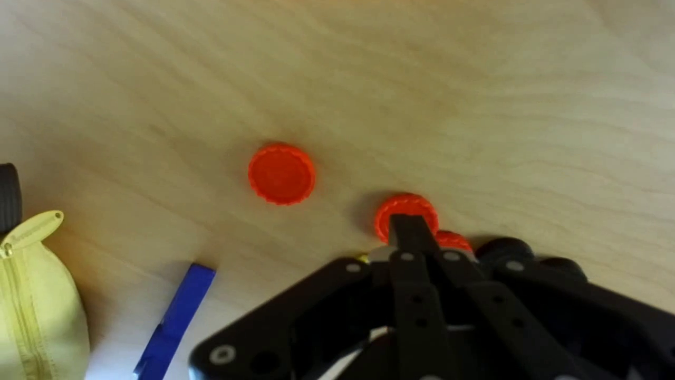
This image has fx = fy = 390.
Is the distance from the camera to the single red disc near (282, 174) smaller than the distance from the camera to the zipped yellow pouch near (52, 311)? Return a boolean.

true

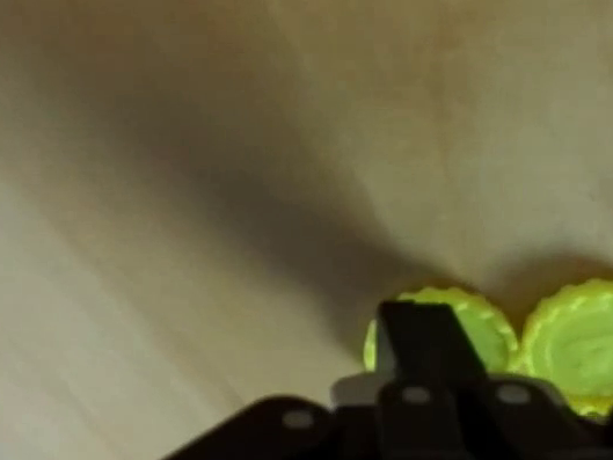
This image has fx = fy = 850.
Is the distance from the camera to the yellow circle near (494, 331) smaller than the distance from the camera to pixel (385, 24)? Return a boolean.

false

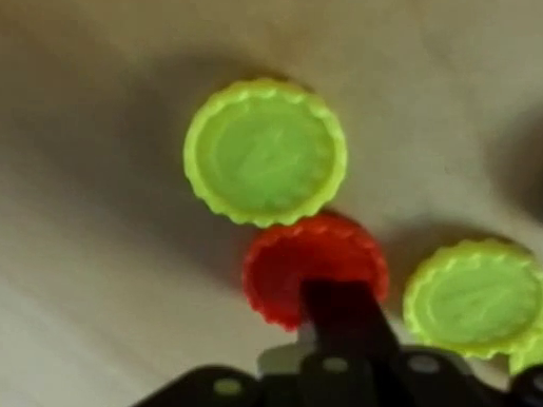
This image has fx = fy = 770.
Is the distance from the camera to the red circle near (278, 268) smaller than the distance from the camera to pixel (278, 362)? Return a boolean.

false

